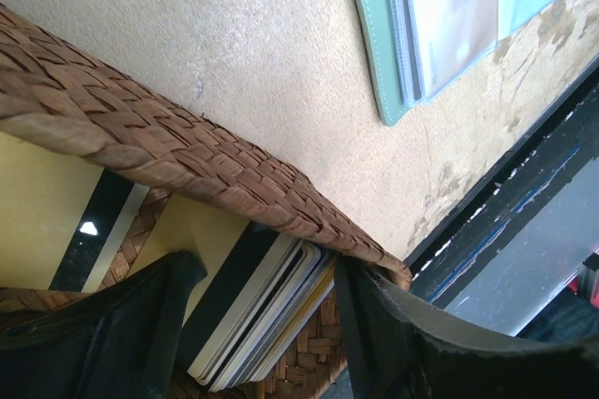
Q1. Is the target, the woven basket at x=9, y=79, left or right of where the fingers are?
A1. left

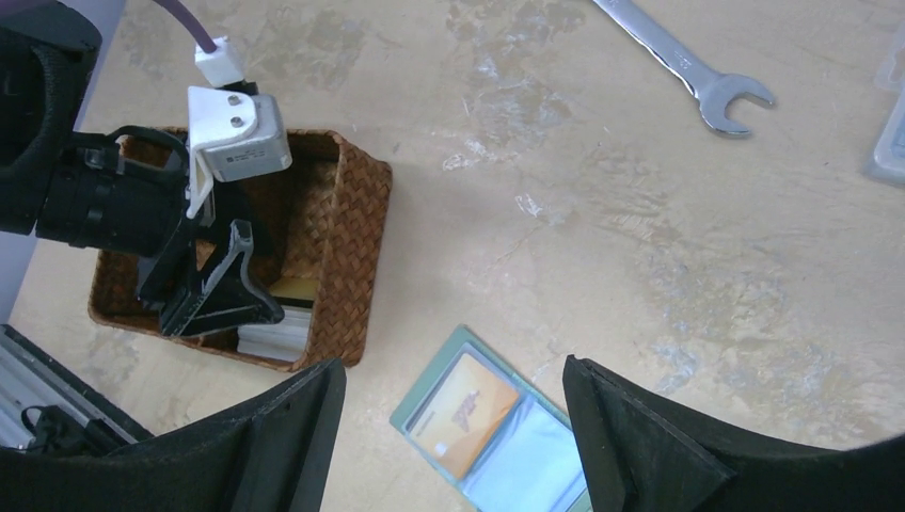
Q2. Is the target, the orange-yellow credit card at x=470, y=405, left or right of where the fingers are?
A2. right

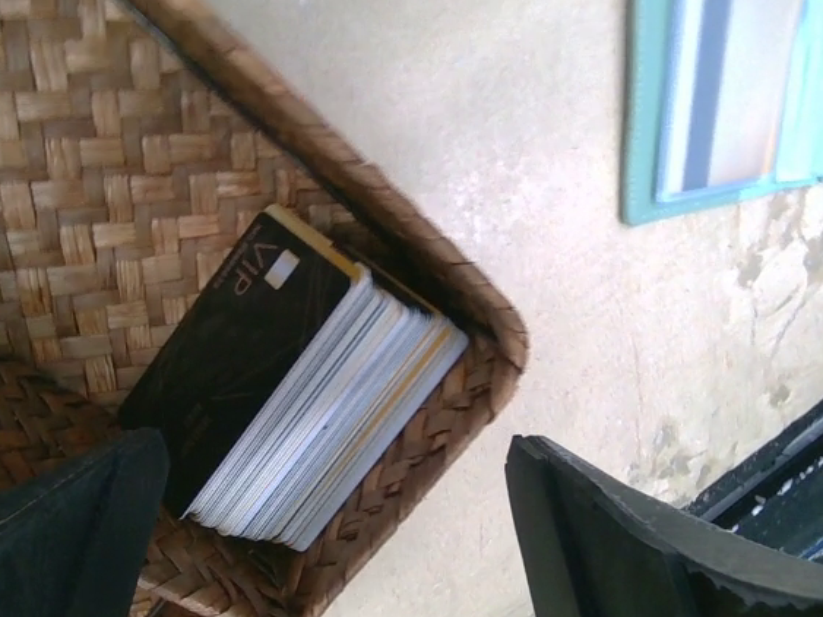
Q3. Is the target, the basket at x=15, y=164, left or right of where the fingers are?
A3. left

